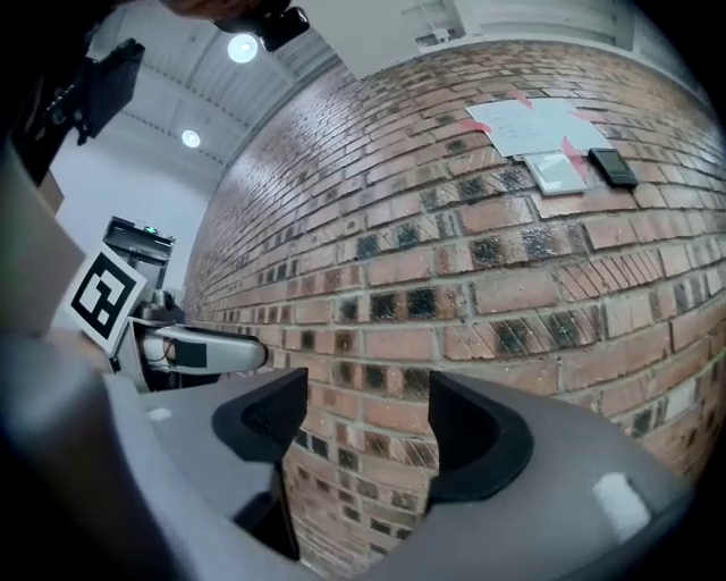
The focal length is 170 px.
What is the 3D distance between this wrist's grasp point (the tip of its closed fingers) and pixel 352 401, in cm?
22.1

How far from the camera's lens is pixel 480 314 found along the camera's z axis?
0.20m

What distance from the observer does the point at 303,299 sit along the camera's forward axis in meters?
0.39

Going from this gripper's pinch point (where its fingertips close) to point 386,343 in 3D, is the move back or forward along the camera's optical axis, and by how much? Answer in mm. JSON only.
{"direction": "forward", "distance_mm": 158}

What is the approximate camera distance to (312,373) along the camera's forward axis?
12.88 inches

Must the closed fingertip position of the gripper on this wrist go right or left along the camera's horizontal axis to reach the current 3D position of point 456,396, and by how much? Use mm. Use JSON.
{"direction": "right", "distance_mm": 44}

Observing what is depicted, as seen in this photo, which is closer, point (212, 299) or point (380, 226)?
point (380, 226)

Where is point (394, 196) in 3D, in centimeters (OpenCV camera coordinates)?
(5.7, -18.2, 31.5)

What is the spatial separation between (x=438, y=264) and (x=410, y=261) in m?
0.05

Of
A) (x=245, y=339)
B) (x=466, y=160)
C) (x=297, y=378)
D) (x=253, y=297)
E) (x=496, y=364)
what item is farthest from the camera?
(x=253, y=297)

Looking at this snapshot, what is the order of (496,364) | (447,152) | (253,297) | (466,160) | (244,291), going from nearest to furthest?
(496,364) → (466,160) → (447,152) → (253,297) → (244,291)

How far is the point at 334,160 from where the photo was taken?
457mm

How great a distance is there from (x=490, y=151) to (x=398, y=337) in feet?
1.24

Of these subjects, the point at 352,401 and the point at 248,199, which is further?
the point at 248,199

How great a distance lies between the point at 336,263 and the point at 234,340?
10.29 inches

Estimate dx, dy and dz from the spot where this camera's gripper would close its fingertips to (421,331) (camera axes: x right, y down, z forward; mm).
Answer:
(89, 11, 134)

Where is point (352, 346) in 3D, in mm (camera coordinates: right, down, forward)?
(-23, 103, 294)

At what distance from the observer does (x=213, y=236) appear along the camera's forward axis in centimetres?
132.7

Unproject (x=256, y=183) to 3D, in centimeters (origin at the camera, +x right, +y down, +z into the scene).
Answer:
(-68.2, -66.2, 87.4)

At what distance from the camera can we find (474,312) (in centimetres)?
20.8

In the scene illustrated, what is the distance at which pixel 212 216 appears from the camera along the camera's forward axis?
6.141ft

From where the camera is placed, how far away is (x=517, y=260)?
0.19 meters

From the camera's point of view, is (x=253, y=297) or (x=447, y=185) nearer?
(x=447, y=185)

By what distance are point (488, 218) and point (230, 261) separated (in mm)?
1052

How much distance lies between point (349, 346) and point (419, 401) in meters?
0.14

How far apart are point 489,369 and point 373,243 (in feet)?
0.90

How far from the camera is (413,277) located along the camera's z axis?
0.861 feet
